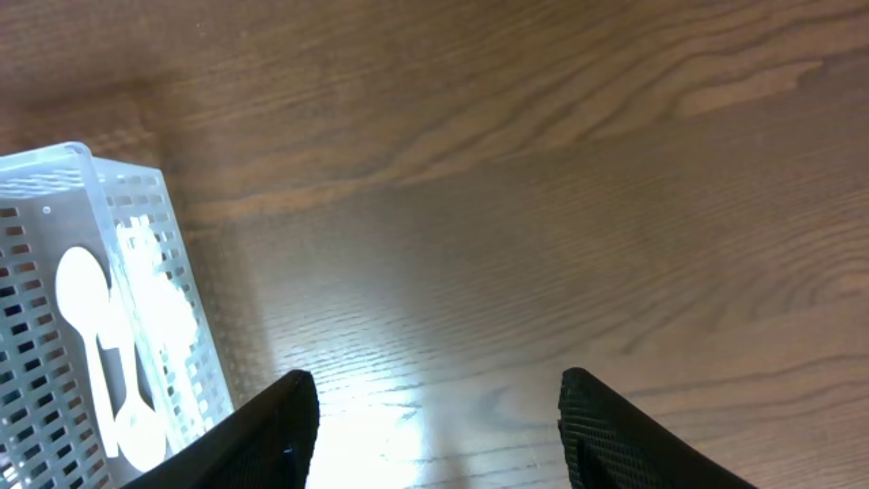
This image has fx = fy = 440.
- end effector to the white spoon @ (79, 280) axial: 9 inches.
- lateral correction for the white spoon @ (79, 280): Left.
